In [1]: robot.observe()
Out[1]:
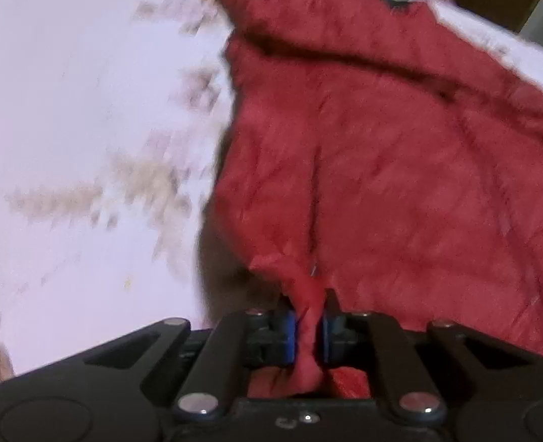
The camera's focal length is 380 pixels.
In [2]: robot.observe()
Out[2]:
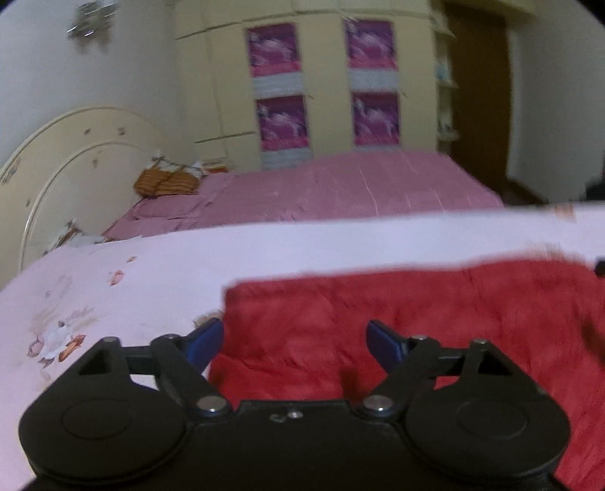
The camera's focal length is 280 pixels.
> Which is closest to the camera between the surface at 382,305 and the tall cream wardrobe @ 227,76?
the surface at 382,305
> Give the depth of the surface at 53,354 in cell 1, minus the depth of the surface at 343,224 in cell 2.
-28.6 centimeters
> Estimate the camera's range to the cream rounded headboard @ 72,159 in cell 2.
87.7 centimeters
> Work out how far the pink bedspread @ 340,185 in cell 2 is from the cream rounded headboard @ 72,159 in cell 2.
125.4 centimeters
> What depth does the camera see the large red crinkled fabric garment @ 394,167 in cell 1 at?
25.7 centimeters
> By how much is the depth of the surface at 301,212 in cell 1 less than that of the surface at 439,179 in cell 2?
102.1 centimeters
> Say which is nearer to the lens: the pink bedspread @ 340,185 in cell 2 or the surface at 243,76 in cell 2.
the pink bedspread @ 340,185 in cell 2
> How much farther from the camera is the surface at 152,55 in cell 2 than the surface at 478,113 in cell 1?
103.0 centimeters
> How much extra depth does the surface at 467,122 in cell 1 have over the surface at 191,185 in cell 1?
10.4 centimeters
